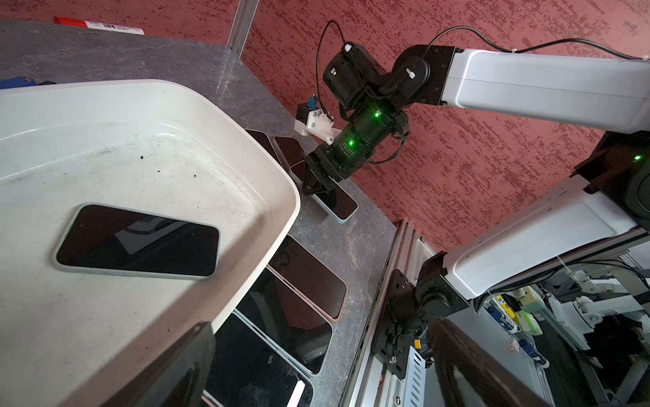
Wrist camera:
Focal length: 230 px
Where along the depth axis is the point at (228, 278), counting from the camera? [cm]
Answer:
30.1 cm
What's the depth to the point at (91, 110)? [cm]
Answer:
28.3 cm
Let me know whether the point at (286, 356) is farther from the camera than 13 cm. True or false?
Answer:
True
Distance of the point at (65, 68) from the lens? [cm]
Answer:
34.5 cm
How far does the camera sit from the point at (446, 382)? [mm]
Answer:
87 mm
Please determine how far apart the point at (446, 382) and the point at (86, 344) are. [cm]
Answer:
29.2 cm
